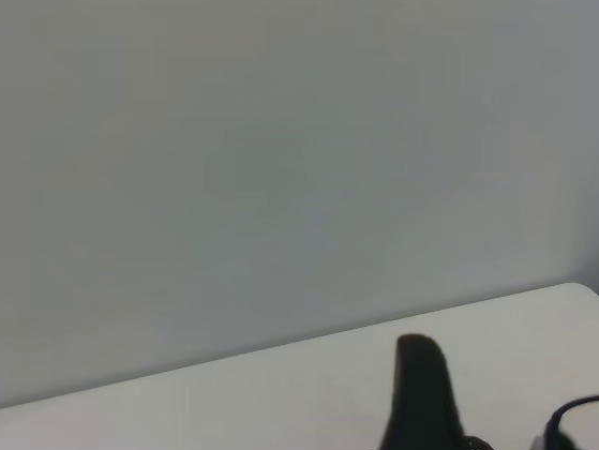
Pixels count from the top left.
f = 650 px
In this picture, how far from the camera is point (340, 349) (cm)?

It's roughly 94.1 centimeters from the lens.

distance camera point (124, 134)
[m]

I'd estimate 0.643 meters.

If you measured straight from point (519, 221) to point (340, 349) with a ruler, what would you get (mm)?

About 313 millimeters apart.

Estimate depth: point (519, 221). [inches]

Somewhere near 36.5 inches.

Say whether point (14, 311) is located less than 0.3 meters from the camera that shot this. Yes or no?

No

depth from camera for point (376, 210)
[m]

About 0.822 meters from the camera.

